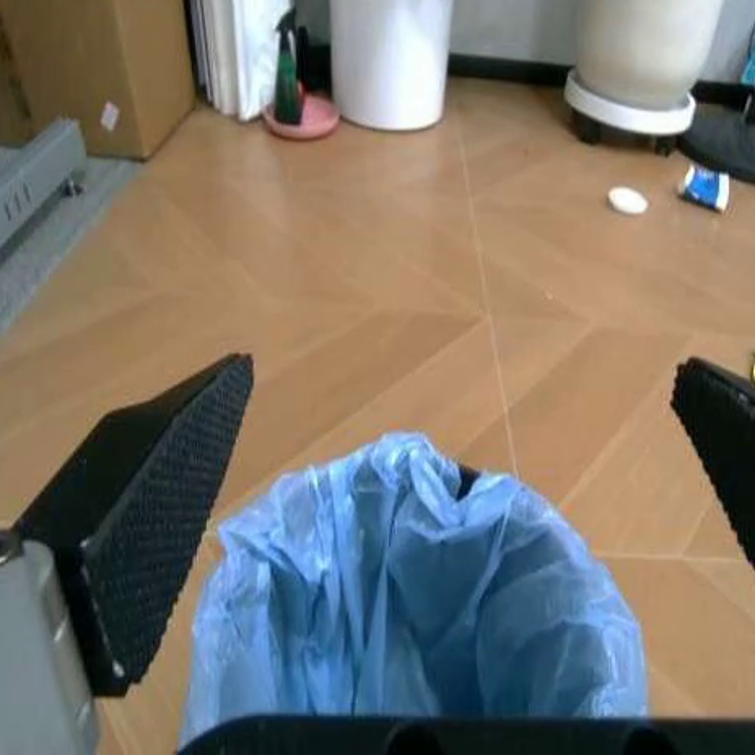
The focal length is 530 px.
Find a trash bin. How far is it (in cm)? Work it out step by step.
Position in the image: (389, 18)
Edges: (332, 52), (448, 52)
Span in pixels = 448 − 332 = 116 px
True span ≈ 32.7 cm
Depth = focal length × true span ÷ span in pixels = 530 × 32.7 ÷ 116 = 149.4 cm
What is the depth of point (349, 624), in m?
0.409
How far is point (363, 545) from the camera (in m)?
0.402
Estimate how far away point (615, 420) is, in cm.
82.3
